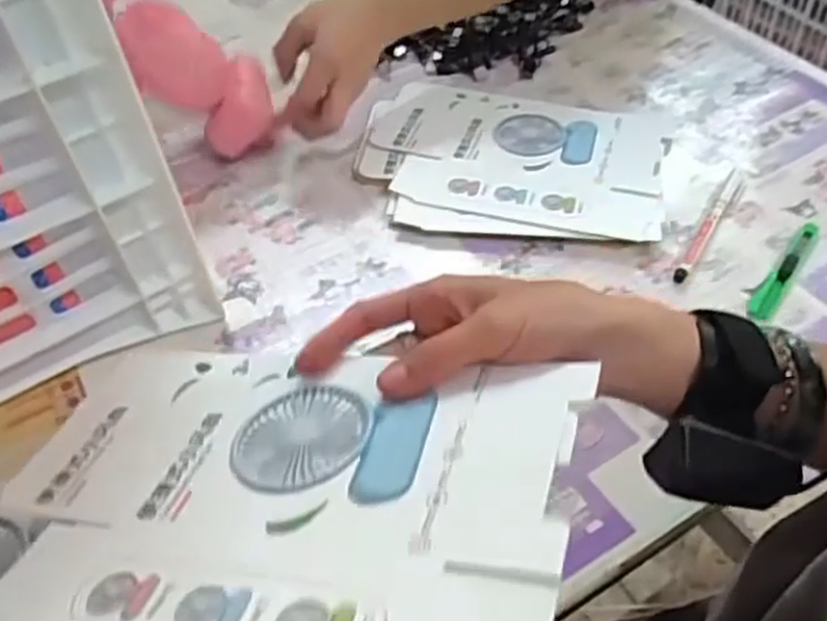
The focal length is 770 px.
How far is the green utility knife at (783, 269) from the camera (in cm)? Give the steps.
Opposite edges: (811, 221), (754, 321)
Actual size across the view: about 8.7 cm
Size in pixels = sqrt((811 - 754)^2 + (321 - 221)^2) = 115 px
Depth = focal length * actual size / size in pixels = 770 * 8.7 / 115 = 58.3 cm
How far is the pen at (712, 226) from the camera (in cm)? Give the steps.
Opposite edges: (740, 171), (674, 283)
Actual size across the view: about 10.4 cm
Size in pixels = sqrt((740 - 674)^2 + (283 - 171)^2) = 130 px
Depth = focal length * actual size / size in pixels = 770 * 10.4 / 130 = 61.6 cm
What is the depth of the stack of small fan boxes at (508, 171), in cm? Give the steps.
Opposite edges: (358, 147), (661, 189)
Actual size across the view: about 26.9 cm
Size in pixels = sqrt((661 - 358)^2 + (189 - 147)^2) = 306 px
Depth = focal length * actual size / size in pixels = 770 * 26.9 / 306 = 67.7 cm
